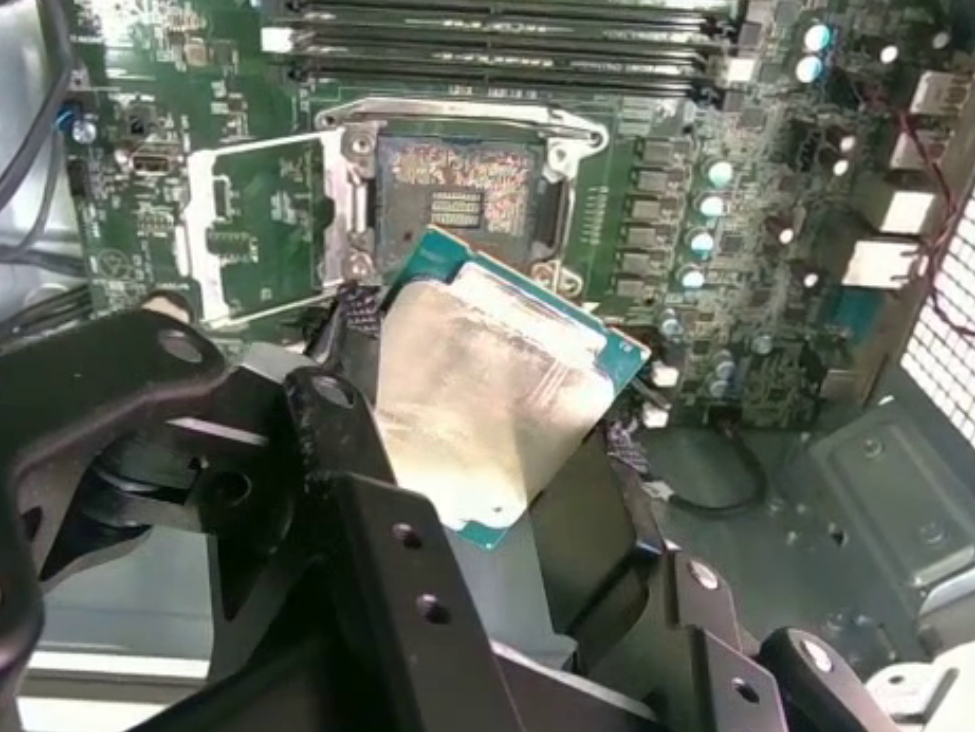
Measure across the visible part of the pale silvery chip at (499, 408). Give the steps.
Real span ≈ 4.0 cm
Edge pixels: (381, 340), (571, 450)
Span in pixels = sqrt((571 - 381)^2 + (450 - 340)^2) = 220 px
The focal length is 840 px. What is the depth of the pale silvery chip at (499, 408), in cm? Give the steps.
Depth = focal length * real span / span in pixels = 840 * 4.0 / 220 = 15.3 cm
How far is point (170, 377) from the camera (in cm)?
9.7
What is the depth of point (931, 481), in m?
0.27
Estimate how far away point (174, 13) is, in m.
0.28
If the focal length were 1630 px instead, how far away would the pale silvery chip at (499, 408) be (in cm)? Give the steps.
Depth = focal length * real span / span in pixels = 1630 * 4.0 / 220 = 29.6 cm
